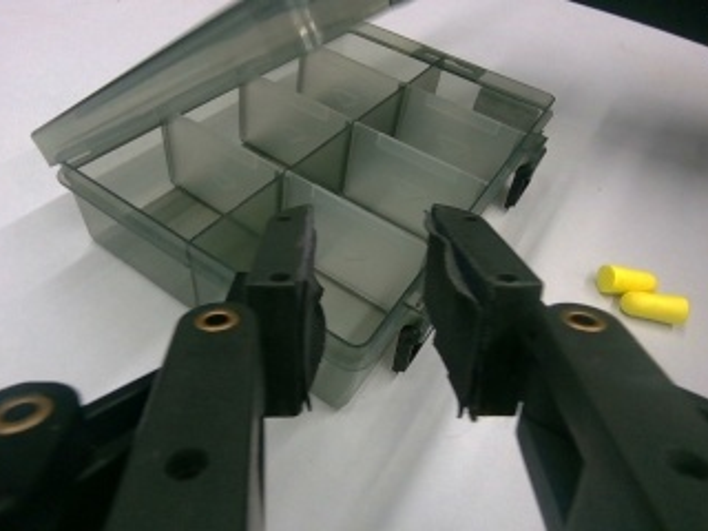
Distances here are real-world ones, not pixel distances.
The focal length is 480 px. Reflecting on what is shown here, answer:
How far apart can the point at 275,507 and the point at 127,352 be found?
7.4cm

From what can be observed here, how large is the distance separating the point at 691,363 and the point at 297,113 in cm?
19.9

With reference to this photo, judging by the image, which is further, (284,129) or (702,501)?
(284,129)

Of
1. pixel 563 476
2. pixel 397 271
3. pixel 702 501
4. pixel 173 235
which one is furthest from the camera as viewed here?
pixel 397 271

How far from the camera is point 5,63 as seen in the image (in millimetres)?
276

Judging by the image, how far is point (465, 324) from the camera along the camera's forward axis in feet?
0.282

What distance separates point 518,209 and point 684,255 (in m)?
0.086

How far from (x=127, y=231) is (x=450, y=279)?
127 mm

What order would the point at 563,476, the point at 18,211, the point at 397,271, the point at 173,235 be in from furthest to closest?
1. the point at 18,211
2. the point at 397,271
3. the point at 173,235
4. the point at 563,476

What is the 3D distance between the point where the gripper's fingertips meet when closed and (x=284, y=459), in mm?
74

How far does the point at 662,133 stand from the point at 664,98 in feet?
0.195

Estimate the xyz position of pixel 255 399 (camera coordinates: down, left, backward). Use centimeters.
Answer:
(1.7, 1.3, -6.2)

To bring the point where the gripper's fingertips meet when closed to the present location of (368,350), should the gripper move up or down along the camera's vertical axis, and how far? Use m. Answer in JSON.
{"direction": "down", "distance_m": 0.021}

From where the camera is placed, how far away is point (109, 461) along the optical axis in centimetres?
6.5

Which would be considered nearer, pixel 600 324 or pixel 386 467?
pixel 600 324

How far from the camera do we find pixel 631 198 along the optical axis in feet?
0.905

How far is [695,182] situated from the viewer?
0.974 ft

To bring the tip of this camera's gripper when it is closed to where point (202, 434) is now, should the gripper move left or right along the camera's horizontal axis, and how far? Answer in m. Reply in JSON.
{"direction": "left", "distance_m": 0.024}

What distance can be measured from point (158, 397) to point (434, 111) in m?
0.207

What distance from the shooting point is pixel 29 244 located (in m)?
0.189

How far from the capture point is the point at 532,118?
0.807 ft

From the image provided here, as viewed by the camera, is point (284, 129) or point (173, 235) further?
point (284, 129)

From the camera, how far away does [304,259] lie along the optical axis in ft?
0.288

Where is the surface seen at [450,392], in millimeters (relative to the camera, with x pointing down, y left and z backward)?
(46, -34, -174)

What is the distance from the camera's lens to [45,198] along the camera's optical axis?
207 millimetres

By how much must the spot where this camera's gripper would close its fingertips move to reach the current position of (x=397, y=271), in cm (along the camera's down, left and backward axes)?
(0.0, -0.9, -6.3)

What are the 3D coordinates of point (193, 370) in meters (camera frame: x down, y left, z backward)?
(0.014, 0.022, -0.065)
